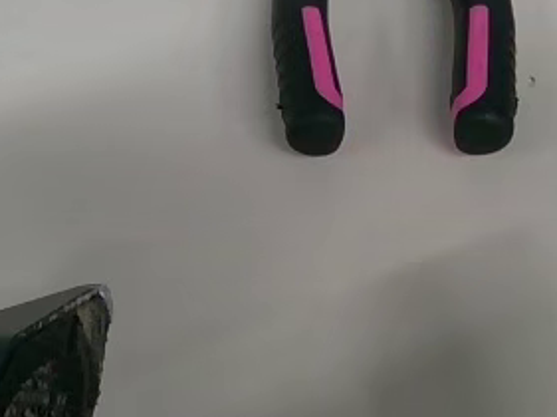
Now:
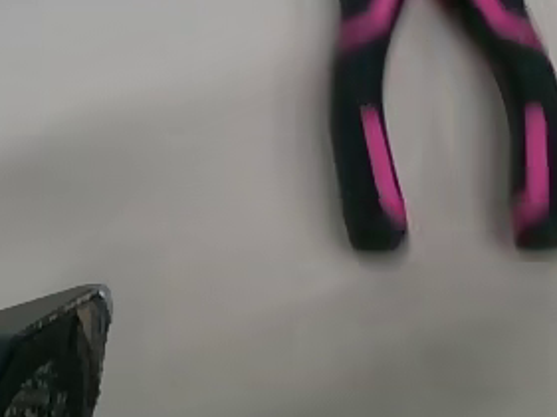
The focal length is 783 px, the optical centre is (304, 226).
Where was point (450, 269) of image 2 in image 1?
[390, 166]
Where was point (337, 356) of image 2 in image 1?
[271, 248]
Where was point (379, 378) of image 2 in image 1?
[312, 269]
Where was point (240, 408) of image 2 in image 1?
[169, 295]
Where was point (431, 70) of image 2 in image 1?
out of view
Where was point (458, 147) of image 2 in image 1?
[404, 50]
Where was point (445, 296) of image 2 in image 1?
[382, 193]
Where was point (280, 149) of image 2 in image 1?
[223, 49]
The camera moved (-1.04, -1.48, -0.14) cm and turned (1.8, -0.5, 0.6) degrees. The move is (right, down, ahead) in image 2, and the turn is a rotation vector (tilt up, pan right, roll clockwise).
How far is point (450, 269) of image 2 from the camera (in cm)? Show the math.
Match in image 1: (390, 166)
Lens distortion: small
Without the rotation = (390, 166) rotated by (-1.8, 0.5, -0.6) degrees = (396, 190)
Parallax in y = 190 - 269 = -79 px
Pixels from centre = 190 - 226 = -36 px
Depth = (focal length · move down - pixels from centre · move ahead) / parallax = (783 · (-1.48) - (-36) · (-0.14)) / (-79) = (-1158.84 - 5.04) / (-79) = -1163.88 / (-79) = 14.7 cm
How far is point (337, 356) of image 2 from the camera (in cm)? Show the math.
Match in image 1: (271, 248)
Lens distortion: small
Without the rotation = (271, 248) rotated by (-1.8, 0.5, -0.6) degrees = (278, 273)
Parallax in y = 273 - 356 = -83 px
Pixels from centre = 273 - 226 = 47 px
Depth = (focal length · move down - pixels from centre · move ahead) / parallax = (783 · (-1.48) - 47 · (-0.14)) / (-83) = (-1158.84 - (-6.58)) / (-83) = -1152.26 / (-83) = 13.9 cm
